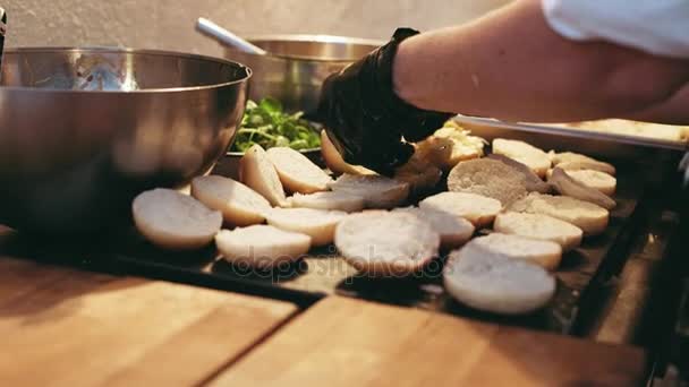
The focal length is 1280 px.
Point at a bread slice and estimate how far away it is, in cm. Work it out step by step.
Position in the image: (496, 282)
Edge pixels: (444, 269), (553, 294)
Apparent size = √((553 − 444)² + (294 − 269)²) = 112 px
Actual size ≈ 10.2 cm
Depth = focal length × actual size ÷ apparent size = 1280 × 10.2 ÷ 112 = 116.6 cm
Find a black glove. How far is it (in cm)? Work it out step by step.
Position in the image: (374, 112)
Edge pixels: (362, 59), (389, 174)
Apparent size = √((389 − 362)² + (174 − 59)²) = 118 px
Actual size ≈ 13.4 cm
Depth = focal length × actual size ÷ apparent size = 1280 × 13.4 ÷ 118 = 145.4 cm
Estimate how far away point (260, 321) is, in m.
1.136
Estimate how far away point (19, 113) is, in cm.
123.4
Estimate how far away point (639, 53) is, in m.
1.179
